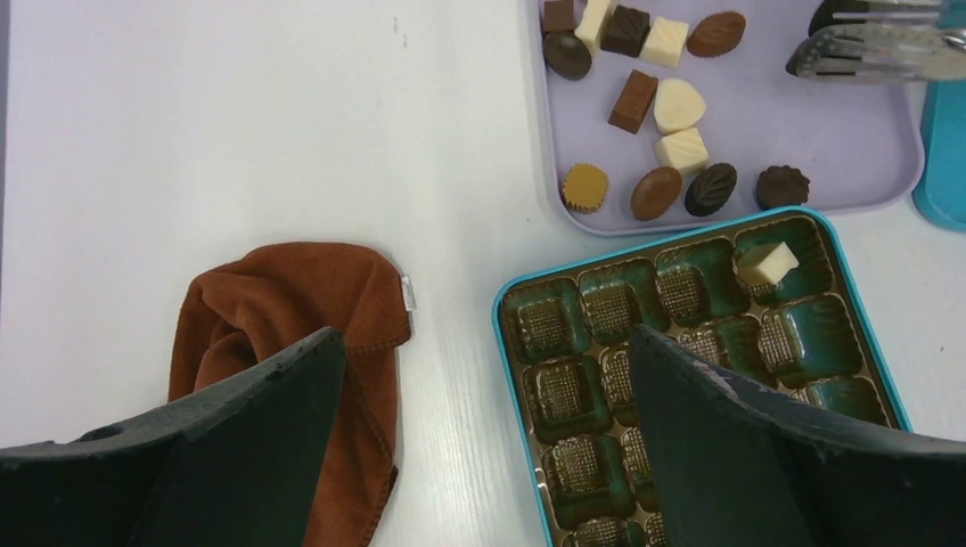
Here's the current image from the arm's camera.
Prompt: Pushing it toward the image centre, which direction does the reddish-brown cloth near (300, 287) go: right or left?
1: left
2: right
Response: 2

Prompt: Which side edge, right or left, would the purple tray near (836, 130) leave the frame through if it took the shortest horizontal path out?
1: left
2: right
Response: 2

